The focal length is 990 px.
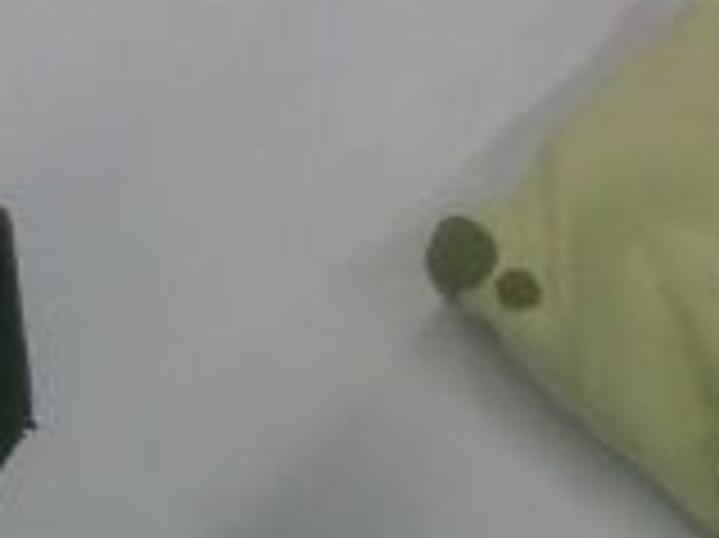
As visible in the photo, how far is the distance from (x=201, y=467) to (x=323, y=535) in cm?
2.2

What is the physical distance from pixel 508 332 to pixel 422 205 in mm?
43

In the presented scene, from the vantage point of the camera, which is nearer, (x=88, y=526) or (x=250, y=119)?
(x=88, y=526)

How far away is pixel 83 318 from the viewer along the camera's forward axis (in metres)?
0.17

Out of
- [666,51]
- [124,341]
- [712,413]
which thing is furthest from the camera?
[666,51]

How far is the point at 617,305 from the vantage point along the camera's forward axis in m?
0.16

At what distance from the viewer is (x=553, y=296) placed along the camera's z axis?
15.9 cm

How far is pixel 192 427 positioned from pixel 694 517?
0.08 metres

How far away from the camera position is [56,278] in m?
0.18

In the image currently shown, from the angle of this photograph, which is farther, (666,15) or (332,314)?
(666,15)

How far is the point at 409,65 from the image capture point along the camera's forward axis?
22.0 cm

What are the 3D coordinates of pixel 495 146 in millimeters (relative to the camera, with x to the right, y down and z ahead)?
(29, -26, 208)

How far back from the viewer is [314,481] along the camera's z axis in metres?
0.16

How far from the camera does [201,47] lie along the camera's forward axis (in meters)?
0.22

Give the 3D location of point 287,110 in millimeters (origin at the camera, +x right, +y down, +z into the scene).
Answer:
(-15, -34, 209)

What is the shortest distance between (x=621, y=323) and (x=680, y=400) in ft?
0.05

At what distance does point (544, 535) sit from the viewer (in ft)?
0.52

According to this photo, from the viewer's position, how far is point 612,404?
0.510 feet

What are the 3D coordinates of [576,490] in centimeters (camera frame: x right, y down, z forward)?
(3.5, 3.6, 16.3)

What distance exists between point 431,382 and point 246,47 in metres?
0.09

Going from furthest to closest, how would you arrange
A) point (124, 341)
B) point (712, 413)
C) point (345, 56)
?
1. point (345, 56)
2. point (124, 341)
3. point (712, 413)

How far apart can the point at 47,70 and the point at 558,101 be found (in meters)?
0.11

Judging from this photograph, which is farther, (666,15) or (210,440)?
(666,15)
